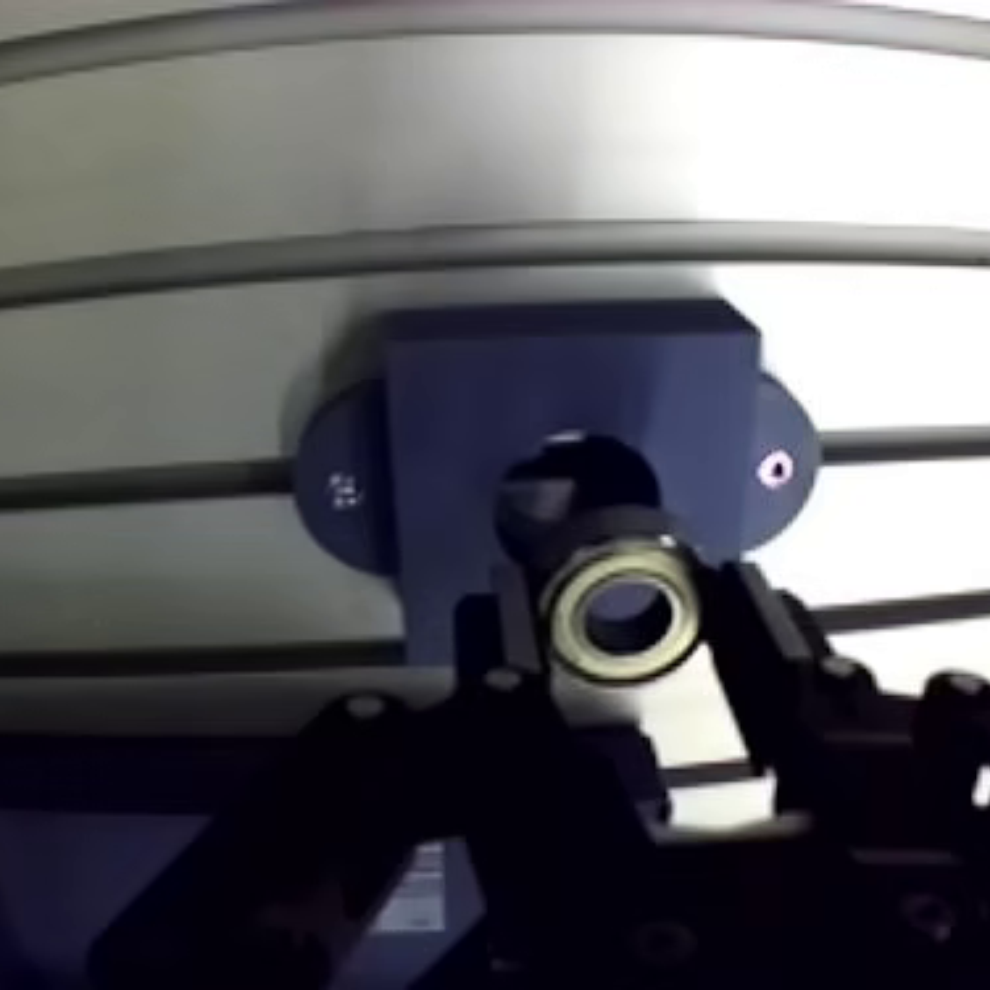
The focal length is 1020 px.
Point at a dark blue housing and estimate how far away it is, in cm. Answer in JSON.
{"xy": [472, 422], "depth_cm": 19.9}
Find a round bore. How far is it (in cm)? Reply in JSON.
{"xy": [572, 480], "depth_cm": 20.1}
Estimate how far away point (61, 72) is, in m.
0.187
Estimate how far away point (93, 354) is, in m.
0.212
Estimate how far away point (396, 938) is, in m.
0.291
